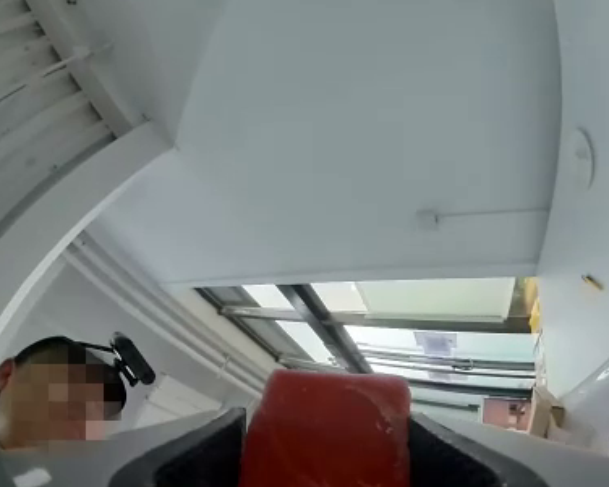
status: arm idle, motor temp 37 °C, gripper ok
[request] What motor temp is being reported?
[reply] The reported motor temp is 37 °C.
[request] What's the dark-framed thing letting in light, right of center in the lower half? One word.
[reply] Window
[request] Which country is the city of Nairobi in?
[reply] Nairobi is in Kenya.
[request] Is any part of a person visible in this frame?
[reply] Yes, part of a person's head is visible.
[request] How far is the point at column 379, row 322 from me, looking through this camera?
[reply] 2.26 m
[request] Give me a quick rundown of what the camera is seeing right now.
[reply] The camera is tilted up in an indoor room, with a large pale ceiling or wall surface filling most of the view and dark-framed windows below it. A red object sits at the bottom center between dark gripper parts. Part of a person's head, with a dark device strapped to it, shows at the lower left.
